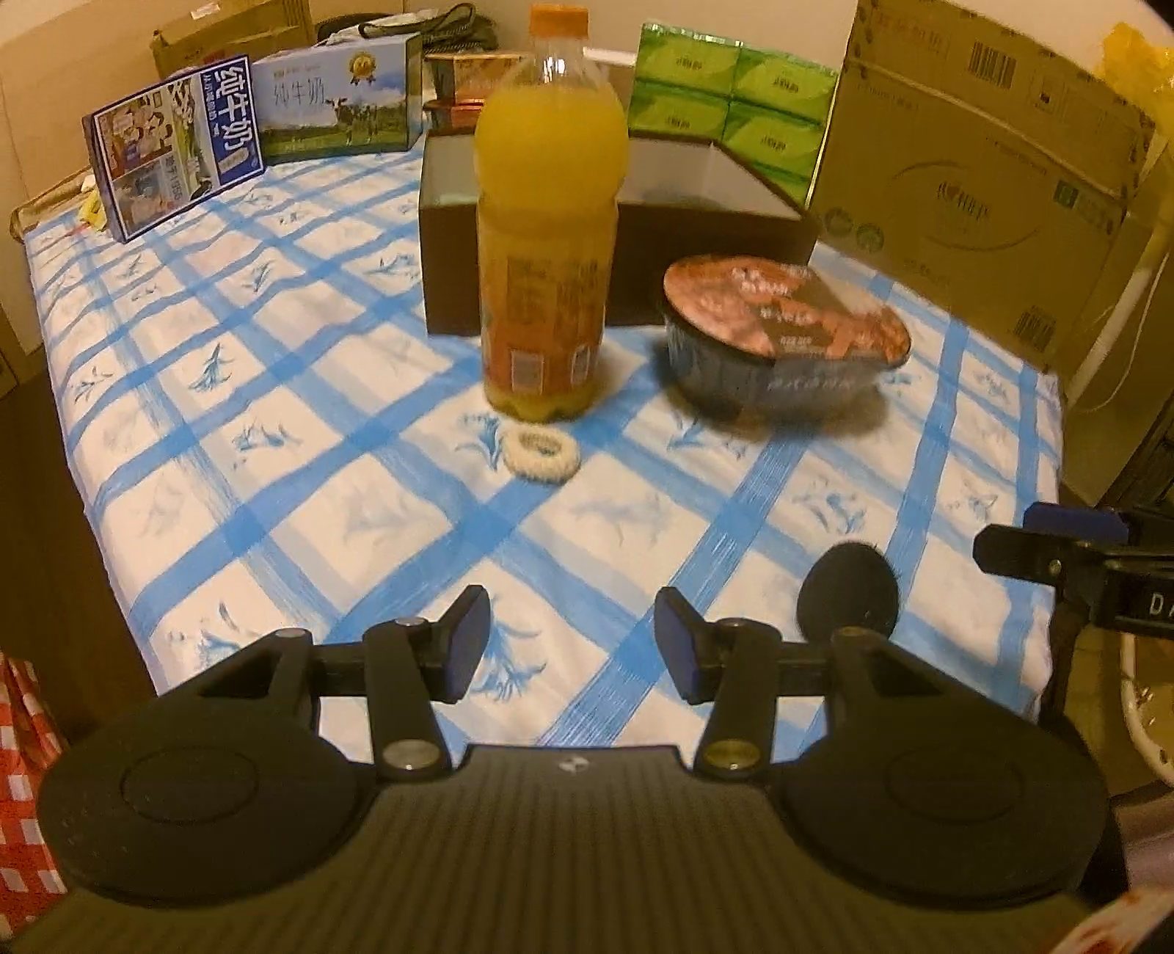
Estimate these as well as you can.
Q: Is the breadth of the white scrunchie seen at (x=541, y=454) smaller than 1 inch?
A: No.
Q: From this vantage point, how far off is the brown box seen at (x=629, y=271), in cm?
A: Approximately 42.5 centimeters.
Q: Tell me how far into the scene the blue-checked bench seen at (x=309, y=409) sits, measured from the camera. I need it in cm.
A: Approximately 37.6 centimeters.
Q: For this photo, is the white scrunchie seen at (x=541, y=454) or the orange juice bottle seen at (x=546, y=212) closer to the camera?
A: The orange juice bottle.
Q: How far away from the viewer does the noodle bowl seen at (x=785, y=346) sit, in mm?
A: Approximately 333 millimeters.
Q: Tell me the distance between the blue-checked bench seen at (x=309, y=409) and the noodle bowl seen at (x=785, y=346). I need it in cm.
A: Approximately 34.1 centimeters.
